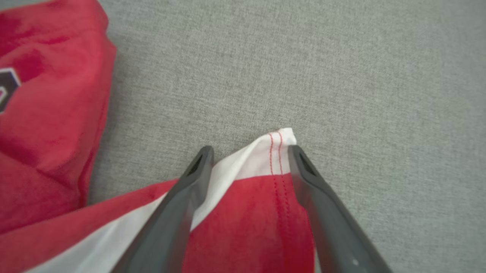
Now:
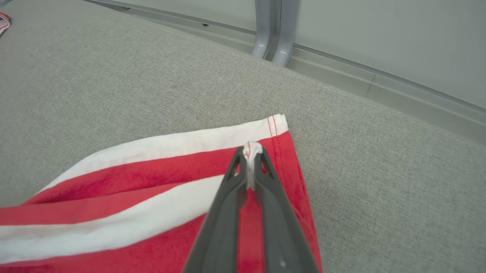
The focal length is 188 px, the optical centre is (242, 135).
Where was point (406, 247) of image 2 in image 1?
out of view
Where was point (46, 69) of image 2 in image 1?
out of view
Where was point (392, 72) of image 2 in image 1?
out of view
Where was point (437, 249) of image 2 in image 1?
out of view
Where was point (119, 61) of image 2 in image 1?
out of view
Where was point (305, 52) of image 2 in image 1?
out of view
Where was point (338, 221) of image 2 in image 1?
out of view
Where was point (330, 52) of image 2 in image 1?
out of view
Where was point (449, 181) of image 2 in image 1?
out of view
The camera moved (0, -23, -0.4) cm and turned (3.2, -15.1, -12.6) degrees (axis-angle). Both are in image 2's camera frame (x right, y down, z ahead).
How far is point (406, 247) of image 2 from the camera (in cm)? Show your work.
Match in image 1: out of view, so can't triangulate
Depth by eye ≈ 14.1 cm
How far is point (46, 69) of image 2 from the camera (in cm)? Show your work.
Match in image 1: out of view, so can't triangulate
Depth by eye ≈ 22.1 cm
